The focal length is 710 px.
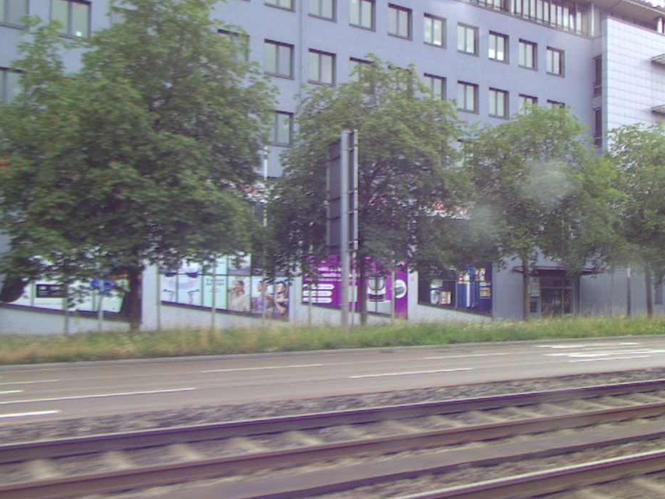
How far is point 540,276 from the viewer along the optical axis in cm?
5358

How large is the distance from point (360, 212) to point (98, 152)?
1023 centimetres

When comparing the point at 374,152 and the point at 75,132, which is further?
the point at 374,152

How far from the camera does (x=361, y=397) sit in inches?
356

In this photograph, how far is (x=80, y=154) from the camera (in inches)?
853

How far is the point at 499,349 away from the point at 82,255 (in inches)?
447

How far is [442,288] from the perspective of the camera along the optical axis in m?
43.1

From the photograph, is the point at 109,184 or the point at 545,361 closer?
the point at 545,361

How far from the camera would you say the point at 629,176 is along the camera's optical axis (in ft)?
112

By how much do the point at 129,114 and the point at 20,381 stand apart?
911 centimetres

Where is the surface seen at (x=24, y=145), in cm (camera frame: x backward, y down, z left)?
(-2102, -293, 899)

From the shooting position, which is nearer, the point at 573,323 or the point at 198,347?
the point at 198,347

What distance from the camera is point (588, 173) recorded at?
29.2 m

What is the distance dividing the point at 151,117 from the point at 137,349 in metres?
7.79

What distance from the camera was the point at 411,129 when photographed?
80.0ft

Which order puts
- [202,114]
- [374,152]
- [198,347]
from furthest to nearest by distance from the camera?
[374,152], [202,114], [198,347]

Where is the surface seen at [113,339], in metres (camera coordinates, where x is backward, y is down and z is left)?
(-18.07, 2.21, 5.57)

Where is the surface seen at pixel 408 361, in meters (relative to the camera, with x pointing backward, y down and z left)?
(-14.46, 2.21, -1.56)

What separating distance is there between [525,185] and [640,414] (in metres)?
22.4

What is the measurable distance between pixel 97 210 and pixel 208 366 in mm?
7107

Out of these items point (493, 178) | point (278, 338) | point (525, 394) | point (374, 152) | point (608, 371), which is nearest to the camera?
point (525, 394)

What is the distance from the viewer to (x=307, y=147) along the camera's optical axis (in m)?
25.3

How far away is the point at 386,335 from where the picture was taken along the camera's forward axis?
21.9 meters
